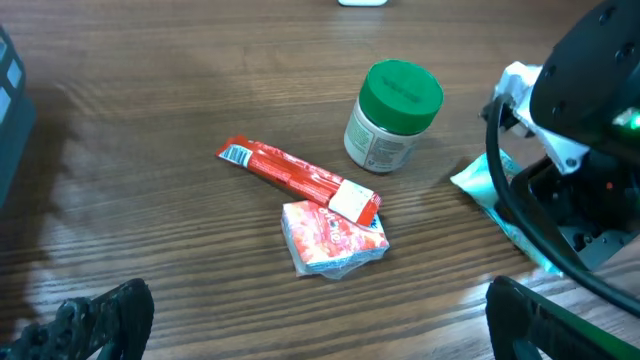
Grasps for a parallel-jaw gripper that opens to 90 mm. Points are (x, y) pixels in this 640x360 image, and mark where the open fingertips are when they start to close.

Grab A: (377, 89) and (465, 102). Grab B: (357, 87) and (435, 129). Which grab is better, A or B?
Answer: B

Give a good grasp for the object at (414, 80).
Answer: [[348, 91], [437, 133]]

